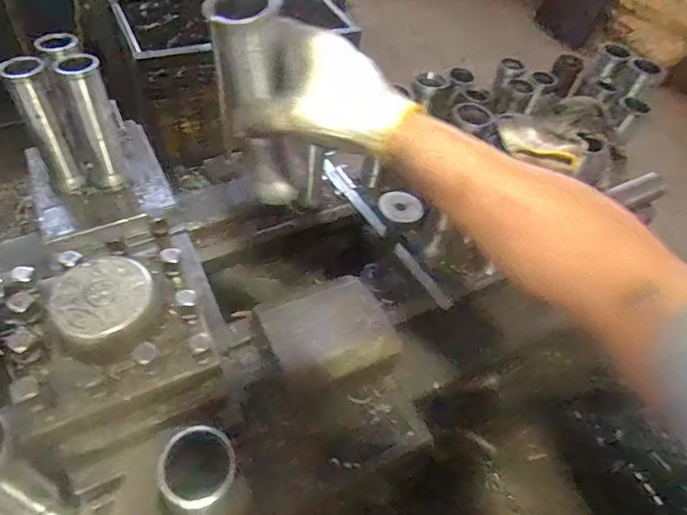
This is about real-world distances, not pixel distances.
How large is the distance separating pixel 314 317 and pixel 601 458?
1.062 meters

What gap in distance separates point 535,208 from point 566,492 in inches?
48.91

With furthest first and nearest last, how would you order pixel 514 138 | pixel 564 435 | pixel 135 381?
1. pixel 564 435
2. pixel 514 138
3. pixel 135 381

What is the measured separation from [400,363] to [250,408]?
0.272 m

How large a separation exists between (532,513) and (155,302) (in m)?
1.280

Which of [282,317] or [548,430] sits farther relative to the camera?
[548,430]

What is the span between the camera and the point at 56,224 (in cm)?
61.3

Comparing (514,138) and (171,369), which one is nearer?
(171,369)

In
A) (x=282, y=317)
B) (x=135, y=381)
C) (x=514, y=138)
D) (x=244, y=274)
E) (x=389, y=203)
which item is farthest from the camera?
(x=244, y=274)

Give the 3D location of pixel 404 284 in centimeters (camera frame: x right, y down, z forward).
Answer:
(8.7, 3.7, 71.0)

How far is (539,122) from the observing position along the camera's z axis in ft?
2.303

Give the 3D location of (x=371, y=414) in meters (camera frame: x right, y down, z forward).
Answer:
(0.031, 0.183, 0.574)

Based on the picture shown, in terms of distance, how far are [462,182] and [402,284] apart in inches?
14.95

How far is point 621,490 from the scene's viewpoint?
1.227 m

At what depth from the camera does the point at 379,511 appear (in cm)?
128.2

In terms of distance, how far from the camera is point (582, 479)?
1.288 m

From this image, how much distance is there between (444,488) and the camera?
133.6 cm

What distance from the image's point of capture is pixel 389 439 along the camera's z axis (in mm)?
568

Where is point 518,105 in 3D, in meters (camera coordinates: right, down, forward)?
(0.302, -0.266, 0.836)

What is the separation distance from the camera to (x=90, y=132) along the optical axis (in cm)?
60.5

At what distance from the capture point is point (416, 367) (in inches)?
29.35

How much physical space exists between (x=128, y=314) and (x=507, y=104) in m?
0.738

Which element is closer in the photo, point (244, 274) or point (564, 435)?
point (244, 274)
